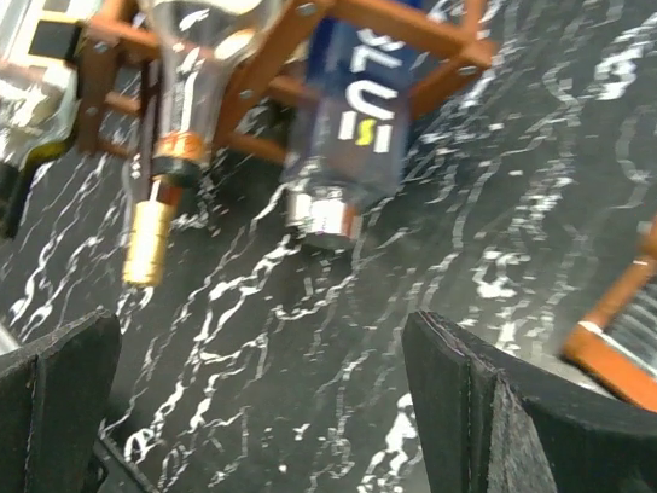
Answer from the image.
If the bottle at (x=19, y=79) were pushed farther away from the gripper in the camera view, which side of the gripper would it end up on, right or left?
left
For the bottle at (x=19, y=79) to come late in a sideways sweep across the picture, which side should the sweep start on, left or right?
right
